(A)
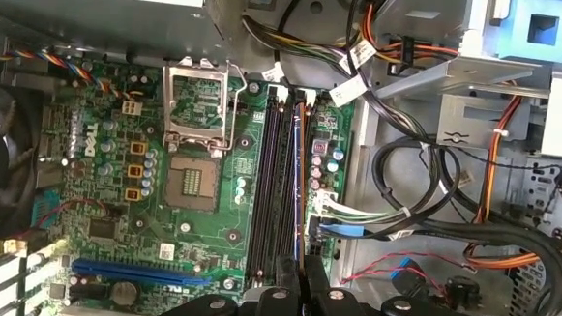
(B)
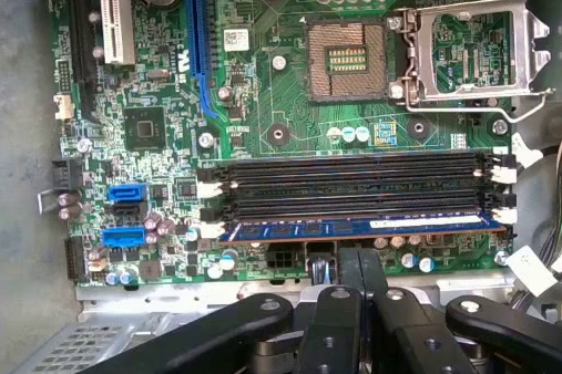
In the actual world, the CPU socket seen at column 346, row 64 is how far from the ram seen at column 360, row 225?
about 83 millimeters

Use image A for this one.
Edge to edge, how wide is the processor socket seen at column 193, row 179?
about 40 millimeters

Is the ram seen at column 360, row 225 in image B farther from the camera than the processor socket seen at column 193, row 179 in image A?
no

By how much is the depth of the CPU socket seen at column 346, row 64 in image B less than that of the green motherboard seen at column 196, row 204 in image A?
70 millimeters

